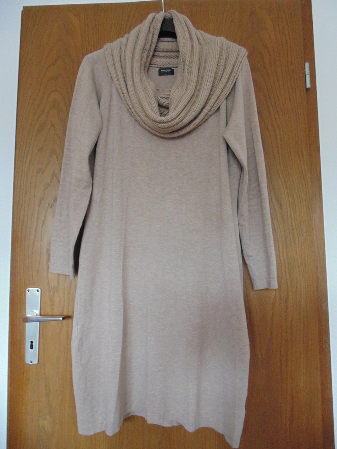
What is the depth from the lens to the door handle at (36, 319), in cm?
76.9
